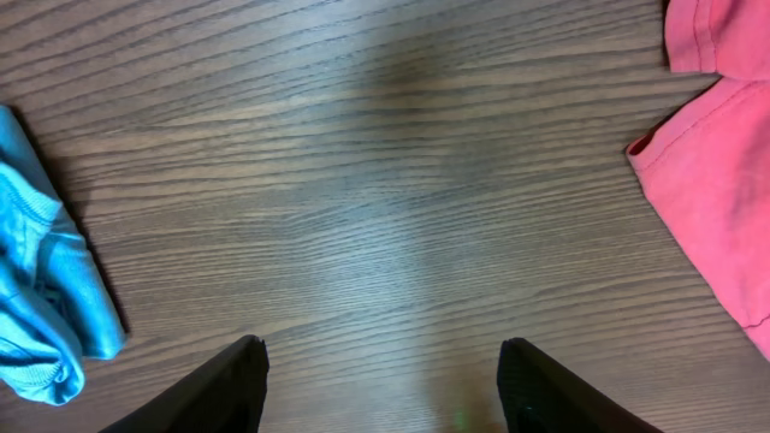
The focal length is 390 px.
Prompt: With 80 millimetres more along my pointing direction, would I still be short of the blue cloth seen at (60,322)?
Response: Yes.

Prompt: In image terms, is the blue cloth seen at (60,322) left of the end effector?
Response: Yes.

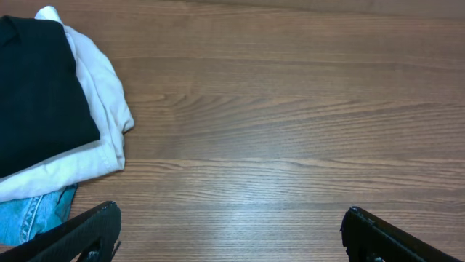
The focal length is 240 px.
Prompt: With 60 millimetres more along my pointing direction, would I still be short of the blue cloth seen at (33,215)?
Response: Yes.

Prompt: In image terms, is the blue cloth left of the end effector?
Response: Yes.

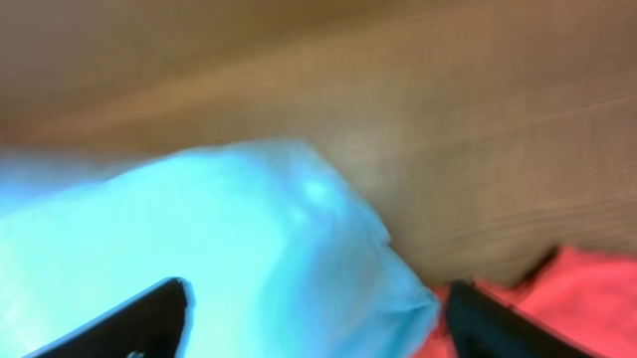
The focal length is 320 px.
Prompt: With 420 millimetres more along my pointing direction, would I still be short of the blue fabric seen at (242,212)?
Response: No.

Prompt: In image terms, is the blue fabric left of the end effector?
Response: Yes.

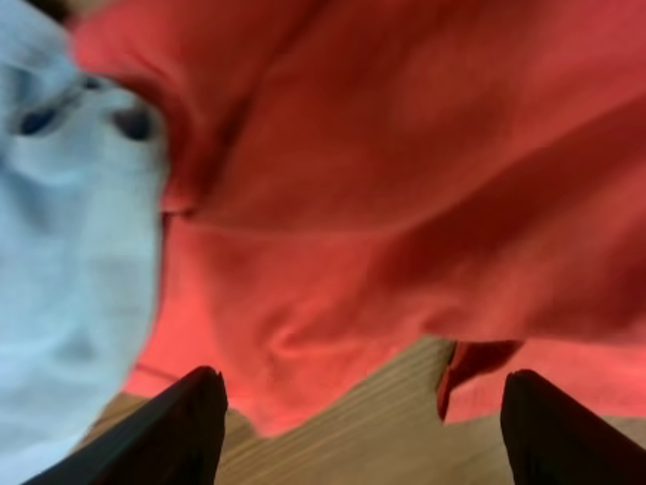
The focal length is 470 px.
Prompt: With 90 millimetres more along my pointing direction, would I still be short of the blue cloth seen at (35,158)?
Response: No.

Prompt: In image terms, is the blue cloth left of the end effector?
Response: Yes.

